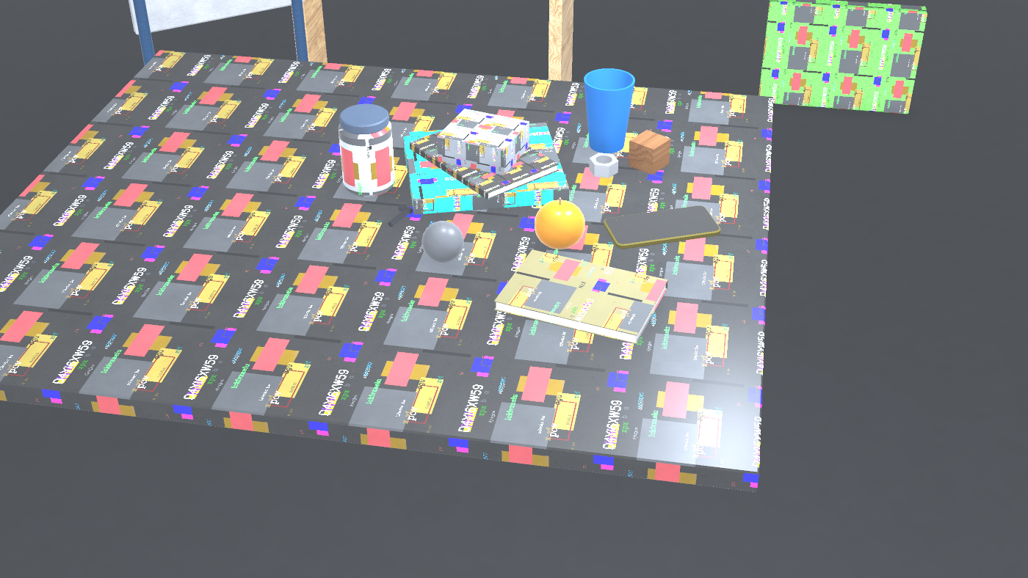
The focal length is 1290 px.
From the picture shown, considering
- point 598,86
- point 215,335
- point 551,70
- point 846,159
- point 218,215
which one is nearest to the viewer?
point 215,335

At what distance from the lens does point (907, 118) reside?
4.104m

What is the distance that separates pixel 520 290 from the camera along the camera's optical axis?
167.7 cm

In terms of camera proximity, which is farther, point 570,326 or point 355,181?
point 355,181

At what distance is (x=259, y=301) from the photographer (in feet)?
5.521

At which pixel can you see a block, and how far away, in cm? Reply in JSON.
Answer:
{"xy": [649, 152], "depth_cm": 193.3}

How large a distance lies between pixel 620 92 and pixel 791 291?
1.519 metres

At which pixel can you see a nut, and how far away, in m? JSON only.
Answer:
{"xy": [603, 165], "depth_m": 1.934}

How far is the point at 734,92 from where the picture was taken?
4262mm

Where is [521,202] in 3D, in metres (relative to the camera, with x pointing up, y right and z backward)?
(0.125, 0.011, -1.872)

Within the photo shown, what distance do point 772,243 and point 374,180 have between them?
1863 mm

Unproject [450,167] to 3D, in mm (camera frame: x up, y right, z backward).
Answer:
(179, -93, -1898)

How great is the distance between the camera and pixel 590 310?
5.378 feet

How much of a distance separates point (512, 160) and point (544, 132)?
13.9cm

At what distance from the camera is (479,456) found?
4.837 ft

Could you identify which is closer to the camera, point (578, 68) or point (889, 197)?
point (889, 197)

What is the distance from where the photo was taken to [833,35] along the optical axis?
13.193 ft

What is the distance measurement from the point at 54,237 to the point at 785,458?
1.642m

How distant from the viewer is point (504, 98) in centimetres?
216.3
